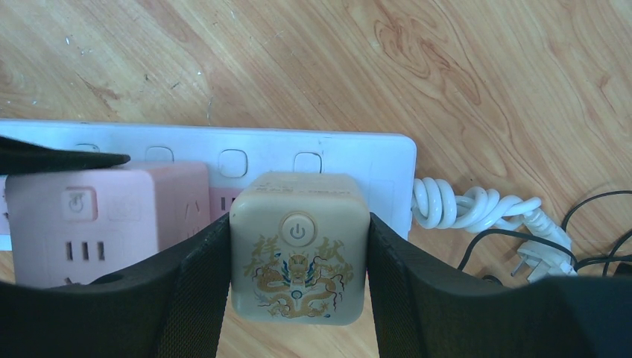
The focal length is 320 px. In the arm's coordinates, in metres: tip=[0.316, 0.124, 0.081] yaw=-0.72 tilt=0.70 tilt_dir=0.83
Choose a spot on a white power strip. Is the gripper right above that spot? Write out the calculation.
White power strip: at (242, 153)
Spot straight below the gripper: (300, 219)
Gap right in the picture ≈ -0.032 m
Gap up in the picture ≈ 0.028 m
Picture right, in the arm's axes = (cos(yaw), sin(yaw)) = (cos(-0.72), sin(-0.72)) = (0.752, -0.659)
Picture up, in the arm's axes = (-sin(yaw), cos(yaw)) = (0.659, 0.752)
Move = gap right · picture right + gap up · picture up = -0.032 · (0.752, -0.659) + 0.028 · (0.659, 0.752) = (-0.006, 0.042) m
New position = tip + move = (0.316, 0.124) + (-0.006, 0.042) = (0.310, 0.166) m
Length of the move = √((-0.006)² + 0.042²) = 0.042 m
Lined up (within 0.02 m)? 0.042 ≥ 0.02, so no
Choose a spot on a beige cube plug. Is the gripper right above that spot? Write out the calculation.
Beige cube plug: at (299, 212)
Spot straight below the gripper: (300, 219)
Gap right in the picture ≈ 0.000 m
Gap up in the picture ≈ 0.011 m
Picture right, in the arm's axes = (cos(yaw), sin(yaw)) = (cos(-0.72), sin(-0.72)) = (0.752, -0.659)
Picture up, in the arm's axes = (-sin(yaw), cos(yaw)) = (0.659, 0.752)
Move = gap right · picture right + gap up · picture up = 0.000 · (0.752, -0.659) + 0.011 · (0.659, 0.752) = (0.007, 0.008) m
New position = tip + move = (0.316, 0.124) + (0.007, 0.008) = (0.323, 0.132) m
Length of the move = √(0.007² + 0.008²) = 0.011 m
Lined up (within 0.02 m)? 0.011 < 0.02, so yes
